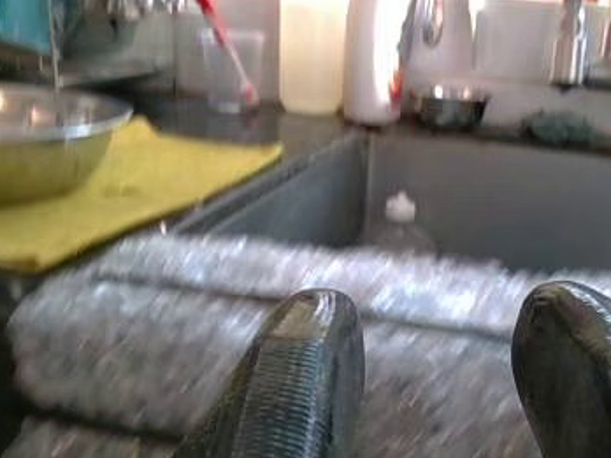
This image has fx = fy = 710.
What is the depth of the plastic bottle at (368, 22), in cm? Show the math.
Actual size ≈ 5.6 cm
Edge pixels: (349, 21), (403, 24)
Size in the image = √((403 − 349)² + (24 − 21)²) = 54 px
Depth = focal length × actual size ÷ size in the image = 710 × 5.6 ÷ 54 = 73.6 cm
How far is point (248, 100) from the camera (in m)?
0.750
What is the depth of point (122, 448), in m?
0.257
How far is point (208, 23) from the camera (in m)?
0.712
